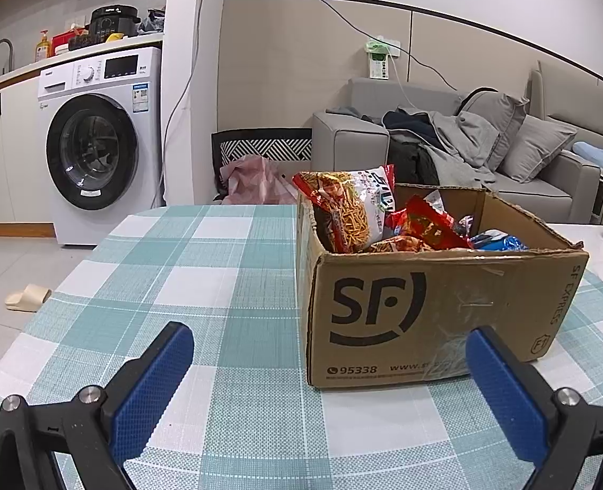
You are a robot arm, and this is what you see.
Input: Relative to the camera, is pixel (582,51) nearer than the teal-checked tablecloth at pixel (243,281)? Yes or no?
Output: No
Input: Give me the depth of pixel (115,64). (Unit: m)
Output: Somewhere near 0.978 meters.
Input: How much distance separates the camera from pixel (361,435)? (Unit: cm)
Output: I'd estimate 17.5 centimeters.
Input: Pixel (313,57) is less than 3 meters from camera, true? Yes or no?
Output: Yes
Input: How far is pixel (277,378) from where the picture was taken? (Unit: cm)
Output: Close to 21.9 centimeters.
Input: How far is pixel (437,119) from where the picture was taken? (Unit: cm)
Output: 130.4 centimeters from the camera.
